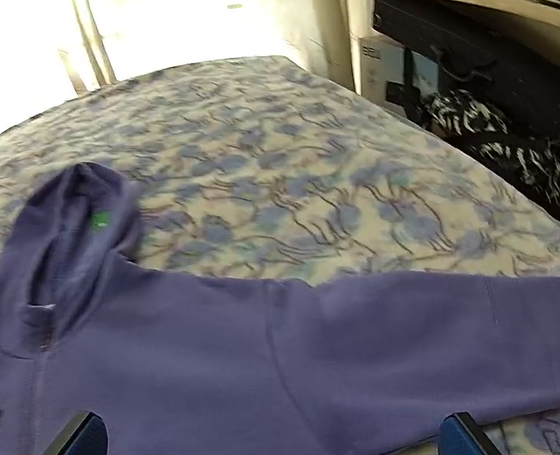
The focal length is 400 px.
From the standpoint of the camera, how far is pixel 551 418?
0.228 metres

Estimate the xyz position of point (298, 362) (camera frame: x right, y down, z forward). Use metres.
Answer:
(0.015, 0.104, 0.295)

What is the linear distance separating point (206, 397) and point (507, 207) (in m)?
0.417

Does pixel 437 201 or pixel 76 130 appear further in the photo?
pixel 76 130

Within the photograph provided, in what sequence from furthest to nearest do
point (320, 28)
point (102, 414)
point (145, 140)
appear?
point (320, 28) > point (145, 140) > point (102, 414)

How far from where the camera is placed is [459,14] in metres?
0.880

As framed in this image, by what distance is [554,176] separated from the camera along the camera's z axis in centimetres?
69.1

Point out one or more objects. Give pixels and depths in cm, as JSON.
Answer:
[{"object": "floral bed", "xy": [335, 177], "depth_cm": 53.0}]

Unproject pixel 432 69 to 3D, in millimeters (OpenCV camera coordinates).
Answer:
(421, -461, 999)

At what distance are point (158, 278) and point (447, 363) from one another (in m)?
0.293

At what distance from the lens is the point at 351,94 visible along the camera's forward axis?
2.534ft

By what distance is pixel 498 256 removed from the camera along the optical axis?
1.274ft

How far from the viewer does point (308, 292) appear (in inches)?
14.10

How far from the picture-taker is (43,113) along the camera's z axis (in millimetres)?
1085

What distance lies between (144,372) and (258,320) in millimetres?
109

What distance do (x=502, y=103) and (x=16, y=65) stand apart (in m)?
1.404

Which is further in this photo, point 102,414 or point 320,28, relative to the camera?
point 320,28

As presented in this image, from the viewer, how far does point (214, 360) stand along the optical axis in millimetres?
306
